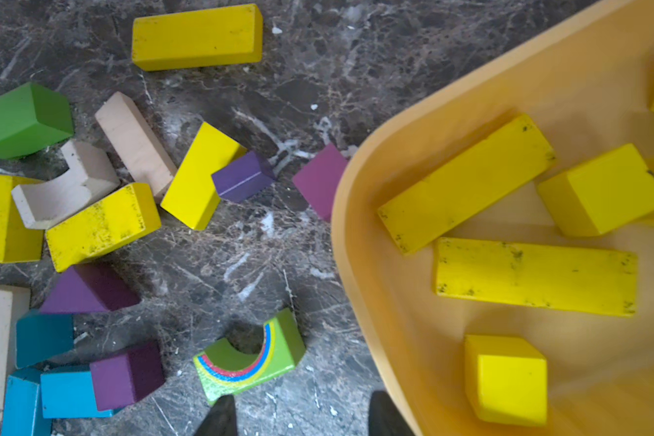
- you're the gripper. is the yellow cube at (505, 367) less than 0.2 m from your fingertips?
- Yep.
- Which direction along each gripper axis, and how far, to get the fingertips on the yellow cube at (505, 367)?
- The gripper should go 0.095 m right, 0.039 m down and 0.049 m forward.
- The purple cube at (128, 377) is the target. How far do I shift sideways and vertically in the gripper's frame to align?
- To center the purple cube at (128, 377) on the tool axis, the gripper moves 0.108 m left and 0.083 m down.
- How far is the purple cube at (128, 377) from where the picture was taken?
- Looks like 0.203 m.
